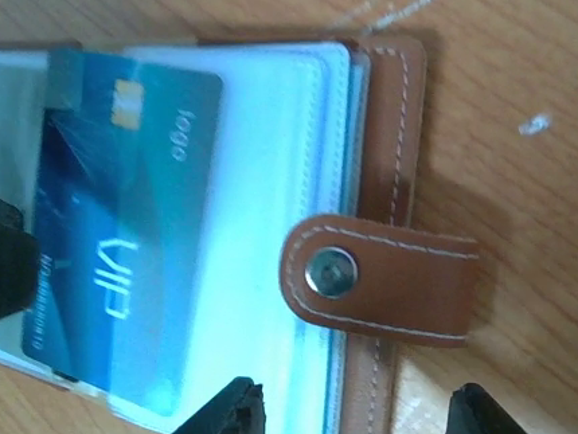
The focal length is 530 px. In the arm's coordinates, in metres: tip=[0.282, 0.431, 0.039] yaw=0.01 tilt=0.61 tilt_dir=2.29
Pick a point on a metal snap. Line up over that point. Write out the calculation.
Metal snap: at (331, 269)
Going straight down, the gripper lands at: (406, 364)
Offset right in the image ~ -0.007 m
Offset up in the image ~ 0.024 m
Image right, in the arm's axes = (cos(yaw), sin(yaw)) = (cos(0.01), sin(0.01)) = (1.000, 0.010)
Image up, in the arm's axes = (-sin(yaw), cos(yaw)) = (-0.010, 1.000)
Move = offset right * image right + offset up * image up = -0.007 * (1.000, 0.010) + 0.024 * (-0.010, 1.000) = (-0.007, 0.024) m
Goal = tip + move = (0.282, 0.431) + (-0.007, 0.024) = (0.275, 0.455) m
Length of the move = sqrt((-0.007)**2 + 0.024**2) = 0.025 m
Lined up already (within 0.02 m)? 0.025 >= 0.02, so no
